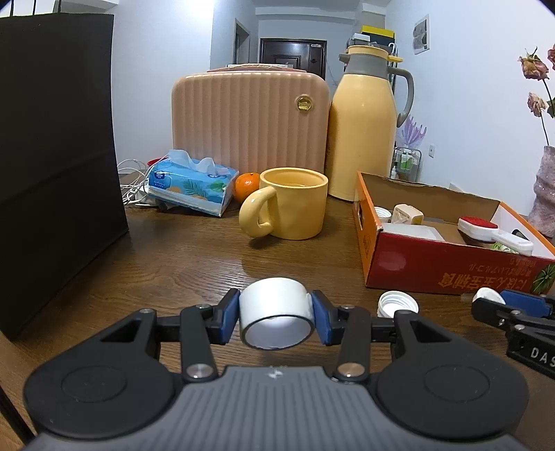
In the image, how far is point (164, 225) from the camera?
1.212 feet

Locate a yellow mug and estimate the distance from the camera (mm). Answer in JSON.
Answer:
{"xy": [291, 203], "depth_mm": 322}

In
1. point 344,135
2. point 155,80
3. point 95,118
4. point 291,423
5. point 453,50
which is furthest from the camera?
point 155,80

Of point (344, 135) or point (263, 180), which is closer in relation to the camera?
point (263, 180)

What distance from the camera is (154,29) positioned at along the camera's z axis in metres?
1.951

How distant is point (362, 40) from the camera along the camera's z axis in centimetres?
220.1

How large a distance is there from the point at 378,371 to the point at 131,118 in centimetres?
323.1

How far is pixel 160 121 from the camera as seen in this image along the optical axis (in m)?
2.468

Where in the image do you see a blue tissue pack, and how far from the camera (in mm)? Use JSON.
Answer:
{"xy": [193, 187], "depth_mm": 377}

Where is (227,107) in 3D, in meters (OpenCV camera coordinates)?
(-0.088, -0.223, 0.423)

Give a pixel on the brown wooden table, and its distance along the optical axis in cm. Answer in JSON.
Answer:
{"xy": [167, 264], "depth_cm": 28.8}

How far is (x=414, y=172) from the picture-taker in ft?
6.114

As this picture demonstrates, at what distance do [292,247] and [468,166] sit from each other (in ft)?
4.572

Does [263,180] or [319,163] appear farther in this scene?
[319,163]

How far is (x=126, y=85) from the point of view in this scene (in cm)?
228.3

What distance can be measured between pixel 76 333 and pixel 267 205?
10.80 inches

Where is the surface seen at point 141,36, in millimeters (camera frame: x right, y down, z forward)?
(-1511, -2186, 1990)

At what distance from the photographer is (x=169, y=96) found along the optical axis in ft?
7.626

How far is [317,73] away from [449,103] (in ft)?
10.490

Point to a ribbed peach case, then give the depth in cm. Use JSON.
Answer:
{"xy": [250, 118], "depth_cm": 43.1}

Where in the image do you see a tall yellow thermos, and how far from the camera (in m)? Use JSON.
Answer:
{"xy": [364, 128], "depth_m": 0.423}

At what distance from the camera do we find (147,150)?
2.644 metres

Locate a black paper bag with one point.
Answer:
[56,156]
